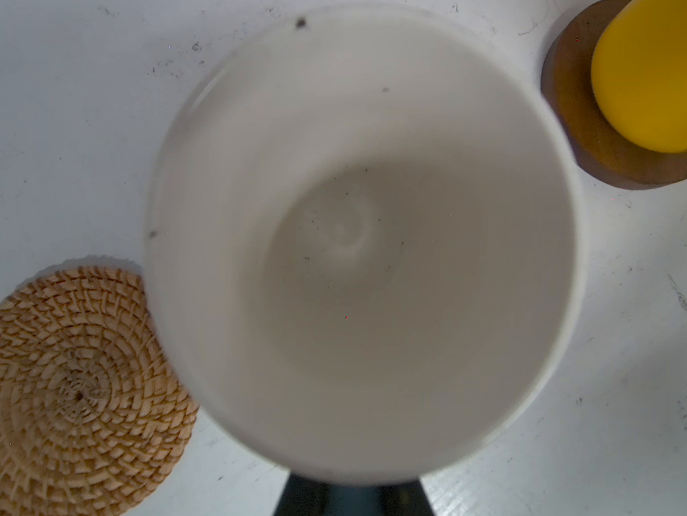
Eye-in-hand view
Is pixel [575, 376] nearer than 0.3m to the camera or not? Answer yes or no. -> Yes.
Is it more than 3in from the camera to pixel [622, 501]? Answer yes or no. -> Yes.
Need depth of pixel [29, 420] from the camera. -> 157mm.
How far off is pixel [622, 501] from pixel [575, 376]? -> 61mm.
